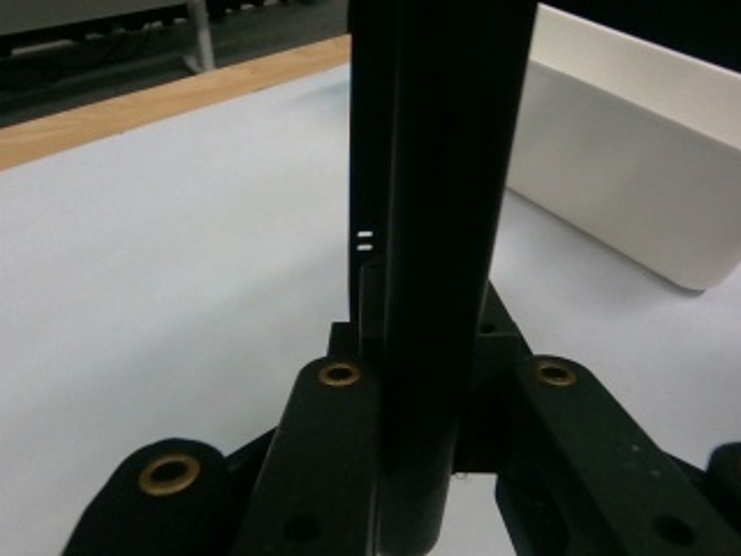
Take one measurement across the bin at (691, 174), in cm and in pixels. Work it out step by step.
Physical span ~ 13.3 cm
Edge pixels: (633, 258), (702, 61)
Apparent span = sqrt((702 - 633)**2 + (258 - 61)**2) = 209 px
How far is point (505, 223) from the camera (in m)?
0.343
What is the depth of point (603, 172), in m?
0.306
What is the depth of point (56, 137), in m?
0.407
